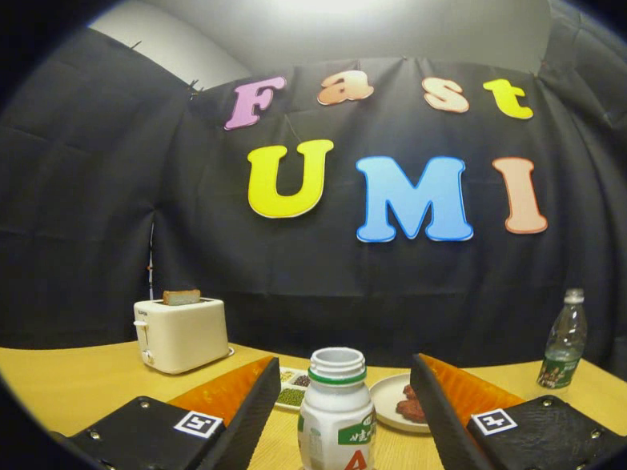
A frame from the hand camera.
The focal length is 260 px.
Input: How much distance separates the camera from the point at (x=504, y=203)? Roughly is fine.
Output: about 57 centimeters
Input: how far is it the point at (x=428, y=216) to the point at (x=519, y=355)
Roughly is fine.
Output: about 53 centimeters
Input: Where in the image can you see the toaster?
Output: (x=182, y=335)
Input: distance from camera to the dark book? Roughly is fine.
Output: not visible
